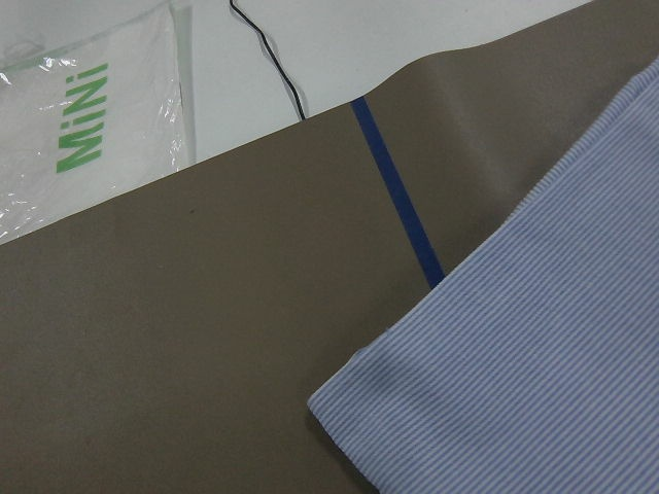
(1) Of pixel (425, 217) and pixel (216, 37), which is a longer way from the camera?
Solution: pixel (216, 37)
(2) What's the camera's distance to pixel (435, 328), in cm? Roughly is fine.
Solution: approx. 24 centimeters
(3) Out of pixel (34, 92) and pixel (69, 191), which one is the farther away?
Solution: pixel (34, 92)
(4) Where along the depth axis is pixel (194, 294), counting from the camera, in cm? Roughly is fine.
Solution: approx. 30 centimeters
